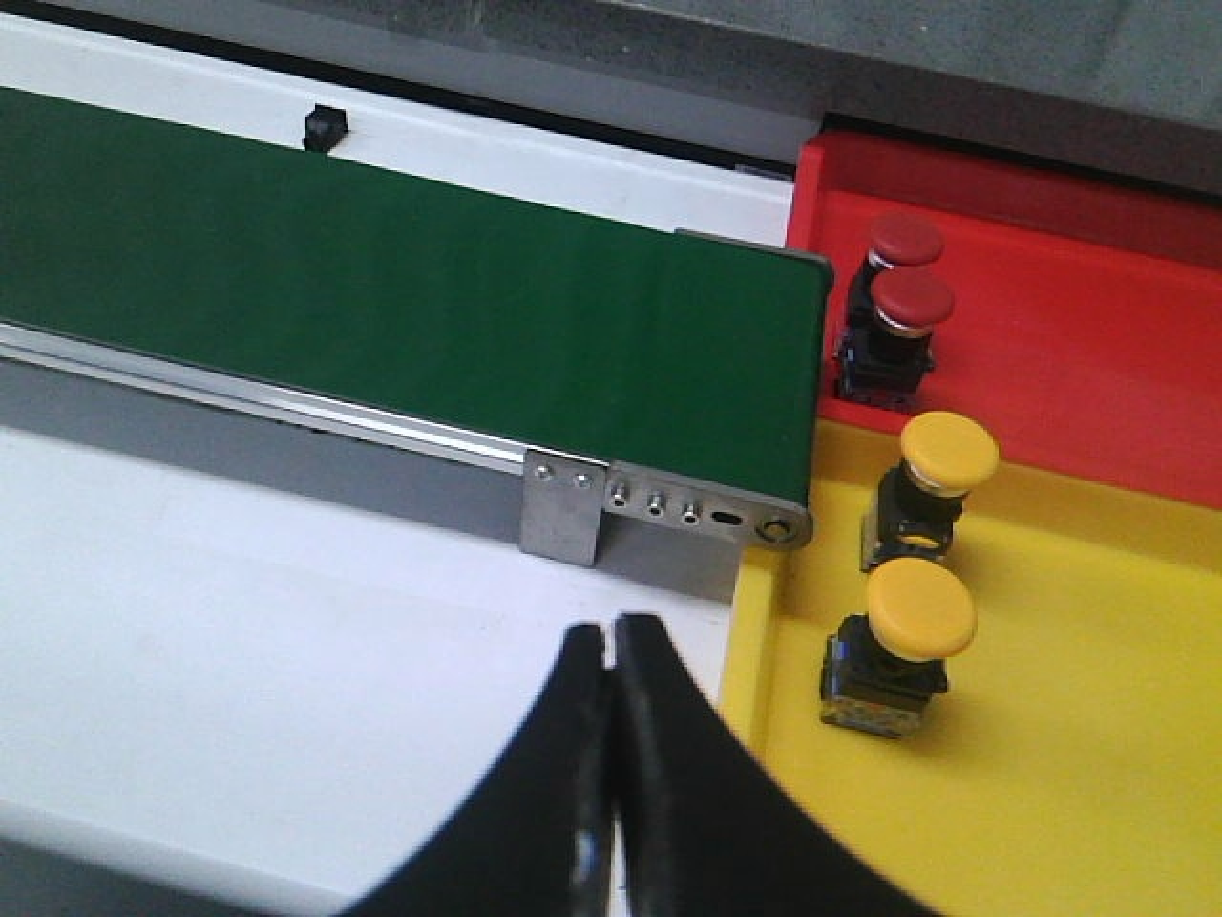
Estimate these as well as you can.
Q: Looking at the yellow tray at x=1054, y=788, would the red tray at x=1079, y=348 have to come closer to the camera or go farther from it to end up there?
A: closer
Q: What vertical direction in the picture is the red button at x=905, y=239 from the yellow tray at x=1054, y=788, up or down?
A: up
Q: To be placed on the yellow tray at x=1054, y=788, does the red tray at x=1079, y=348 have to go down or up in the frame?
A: down
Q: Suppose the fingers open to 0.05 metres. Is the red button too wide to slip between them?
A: no
